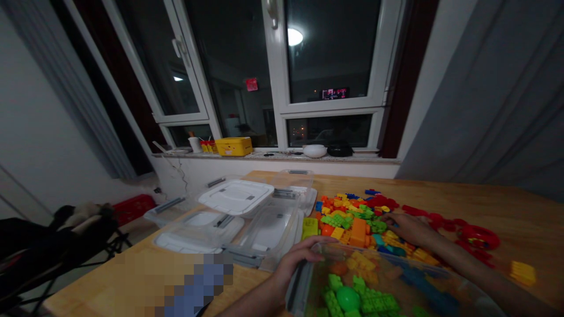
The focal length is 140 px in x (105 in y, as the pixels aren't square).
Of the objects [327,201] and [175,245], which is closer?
[175,245]

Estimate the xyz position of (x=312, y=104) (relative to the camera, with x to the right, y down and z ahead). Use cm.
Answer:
(15.4, -43.3, 83.1)

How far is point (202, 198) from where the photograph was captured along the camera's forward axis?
474 mm

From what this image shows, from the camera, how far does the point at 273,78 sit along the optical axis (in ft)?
2.745

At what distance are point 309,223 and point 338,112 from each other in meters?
0.800

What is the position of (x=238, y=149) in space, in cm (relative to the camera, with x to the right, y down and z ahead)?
(-32.8, -9.1, 96.4)

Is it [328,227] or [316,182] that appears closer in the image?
[328,227]

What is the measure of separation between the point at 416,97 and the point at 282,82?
26.12 inches

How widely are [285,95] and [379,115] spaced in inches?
22.00

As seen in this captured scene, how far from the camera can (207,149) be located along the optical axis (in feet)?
3.727

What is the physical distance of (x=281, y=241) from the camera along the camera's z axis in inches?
15.57

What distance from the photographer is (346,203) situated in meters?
0.507

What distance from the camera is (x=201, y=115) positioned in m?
1.094

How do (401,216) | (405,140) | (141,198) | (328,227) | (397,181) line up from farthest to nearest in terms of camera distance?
(141,198)
(397,181)
(405,140)
(328,227)
(401,216)

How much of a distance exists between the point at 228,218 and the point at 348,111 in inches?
35.42

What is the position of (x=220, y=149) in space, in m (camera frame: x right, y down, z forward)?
(-0.464, -0.088, 1.000)

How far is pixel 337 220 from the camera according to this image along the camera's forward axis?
0.428 meters

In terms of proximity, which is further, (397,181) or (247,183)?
(397,181)

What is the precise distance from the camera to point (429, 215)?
18.23 inches

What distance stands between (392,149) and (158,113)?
1.773m

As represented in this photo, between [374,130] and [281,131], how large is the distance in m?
0.567

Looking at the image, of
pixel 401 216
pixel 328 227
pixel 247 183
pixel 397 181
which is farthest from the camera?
pixel 397 181

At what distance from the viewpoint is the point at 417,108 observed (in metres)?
0.605
